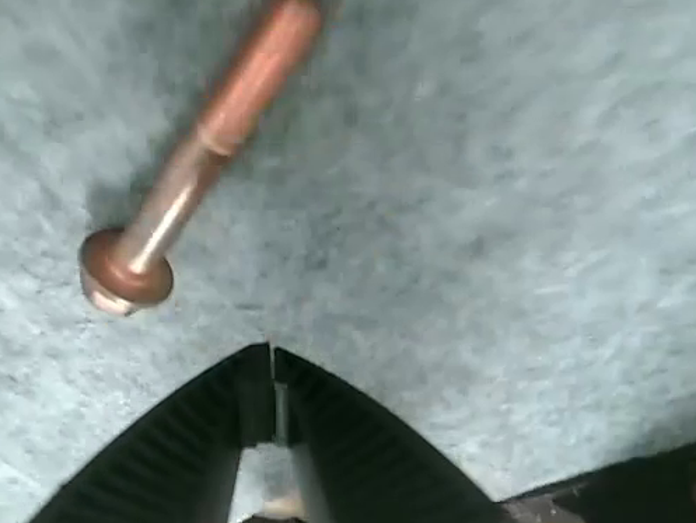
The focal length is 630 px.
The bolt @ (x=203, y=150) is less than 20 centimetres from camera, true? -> yes
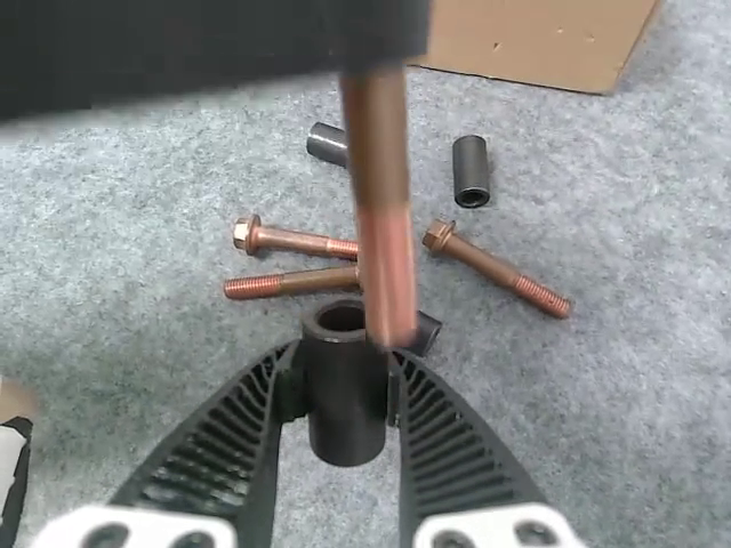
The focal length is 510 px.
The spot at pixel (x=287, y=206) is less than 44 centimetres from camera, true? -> yes
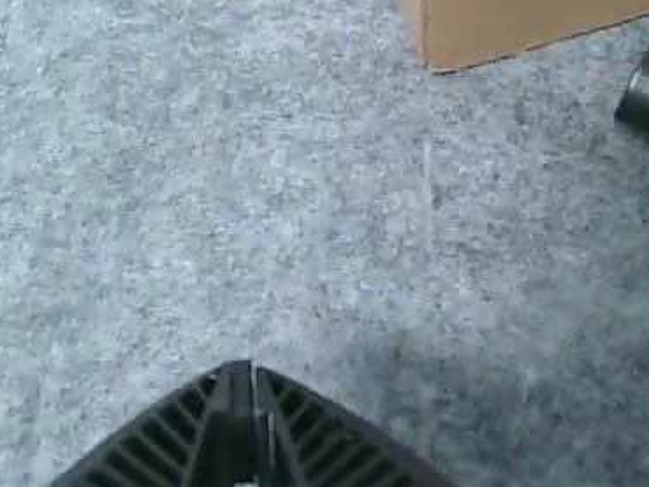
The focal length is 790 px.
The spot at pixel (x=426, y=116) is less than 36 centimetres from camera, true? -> yes
